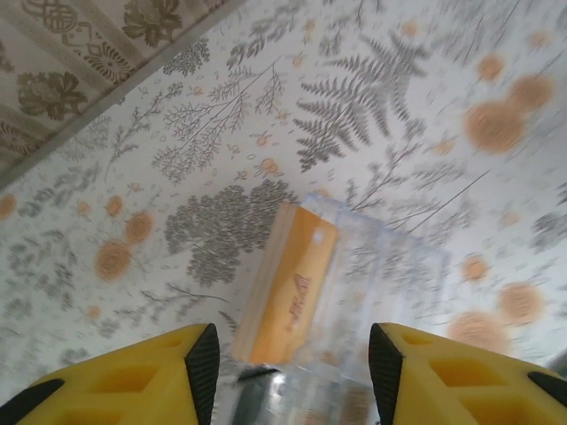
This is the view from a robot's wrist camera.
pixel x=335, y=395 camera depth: 266 millimeters
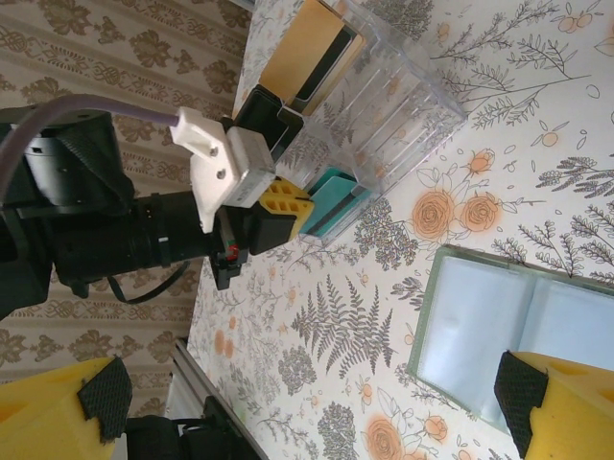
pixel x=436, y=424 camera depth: 274 millimeters
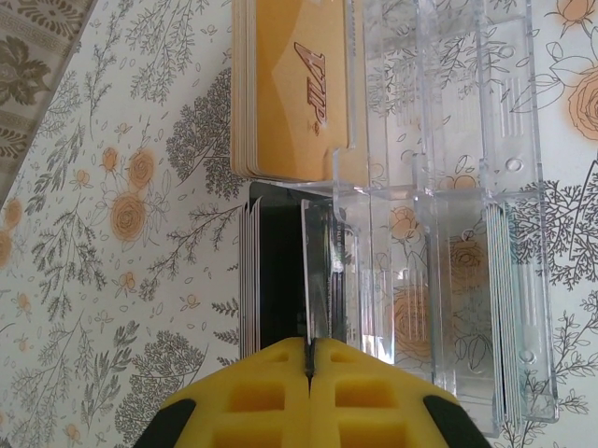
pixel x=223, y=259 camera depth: 259 millimeters
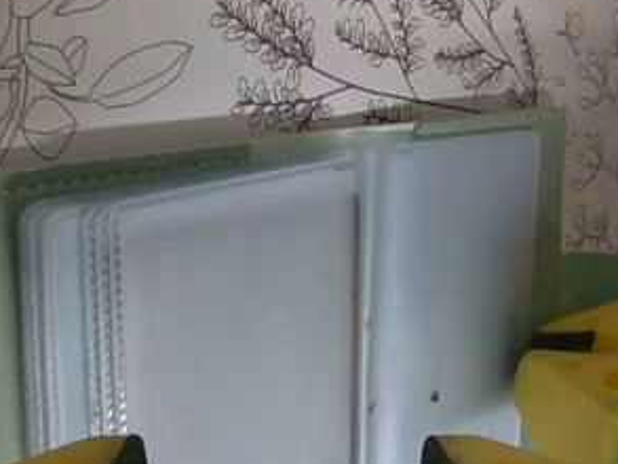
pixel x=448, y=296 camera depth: 195 millimeters
